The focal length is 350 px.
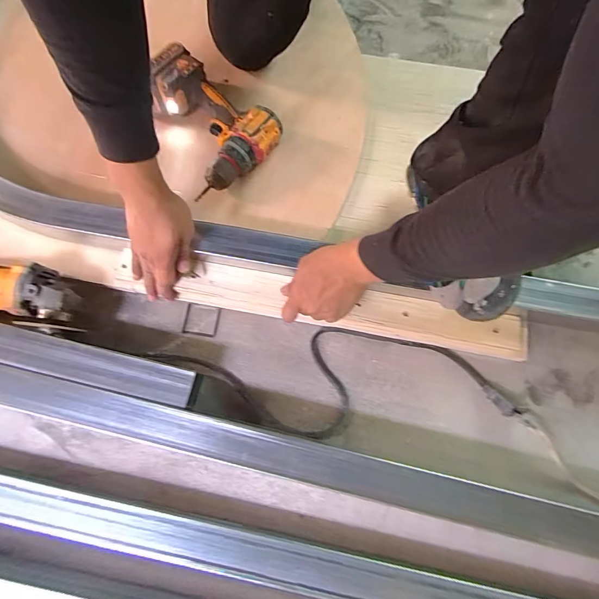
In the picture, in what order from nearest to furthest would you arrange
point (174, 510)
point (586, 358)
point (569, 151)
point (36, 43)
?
1. point (569, 151)
2. point (174, 510)
3. point (586, 358)
4. point (36, 43)

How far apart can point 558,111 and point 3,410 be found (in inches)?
26.71

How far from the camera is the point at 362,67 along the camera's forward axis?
66.9cm

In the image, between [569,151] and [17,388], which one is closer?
[569,151]

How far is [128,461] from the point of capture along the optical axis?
479 mm

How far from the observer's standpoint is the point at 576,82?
180 mm

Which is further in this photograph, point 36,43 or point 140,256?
point 36,43

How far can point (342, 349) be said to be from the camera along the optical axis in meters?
0.53

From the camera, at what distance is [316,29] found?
27.05 inches

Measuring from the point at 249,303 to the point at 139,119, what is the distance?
0.27 meters

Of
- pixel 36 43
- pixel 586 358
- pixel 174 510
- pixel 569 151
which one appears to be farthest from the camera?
pixel 36 43

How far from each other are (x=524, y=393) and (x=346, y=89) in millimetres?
594

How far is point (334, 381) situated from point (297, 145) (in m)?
0.41

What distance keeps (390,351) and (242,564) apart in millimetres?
334

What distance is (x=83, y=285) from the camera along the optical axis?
1.836ft

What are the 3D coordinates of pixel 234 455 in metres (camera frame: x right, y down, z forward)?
(-0.082, 0.197, 0.444)

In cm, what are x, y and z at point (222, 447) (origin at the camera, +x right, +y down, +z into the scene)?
(-9.8, 18.7, 44.7)

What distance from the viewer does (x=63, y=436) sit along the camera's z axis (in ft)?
1.60

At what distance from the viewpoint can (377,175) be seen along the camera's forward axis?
23.66 inches

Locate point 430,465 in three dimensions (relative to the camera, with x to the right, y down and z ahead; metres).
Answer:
(0.179, 0.228, 0.483)

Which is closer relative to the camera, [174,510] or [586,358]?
[174,510]

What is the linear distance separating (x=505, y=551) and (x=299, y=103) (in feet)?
2.47

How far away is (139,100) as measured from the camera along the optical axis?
14.73 inches
